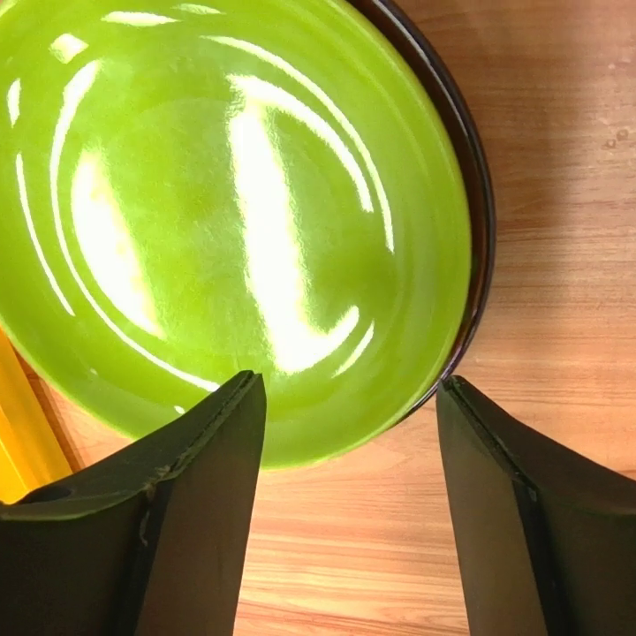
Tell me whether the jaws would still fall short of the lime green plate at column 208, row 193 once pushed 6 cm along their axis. Nope
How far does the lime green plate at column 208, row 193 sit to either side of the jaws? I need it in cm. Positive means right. -4.0
